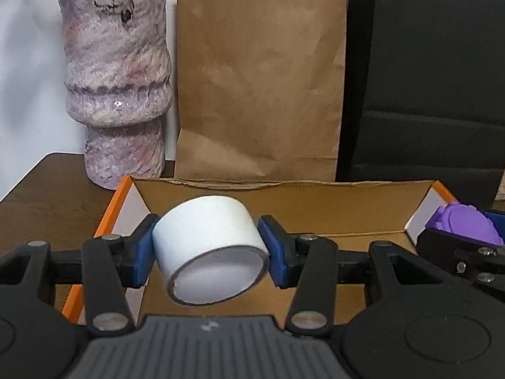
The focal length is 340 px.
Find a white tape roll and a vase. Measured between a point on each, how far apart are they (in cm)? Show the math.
White tape roll: pixel (211, 253), depth ≈ 11.0 cm
Vase: pixel (115, 48), depth ≈ 33.0 cm
Gap in the image plane ≈ 16.4 cm
Depth gap = 33.0 − 11.0 = 22.0 cm
Total distance = √(gap in the image plane² + depth gap²) = √(16.4² + 22.0²) = 27.4 cm
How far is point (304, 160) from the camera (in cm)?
40.3
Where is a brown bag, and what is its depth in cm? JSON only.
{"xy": [259, 39], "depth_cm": 37.4}
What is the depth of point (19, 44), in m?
0.466
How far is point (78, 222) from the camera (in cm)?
35.5
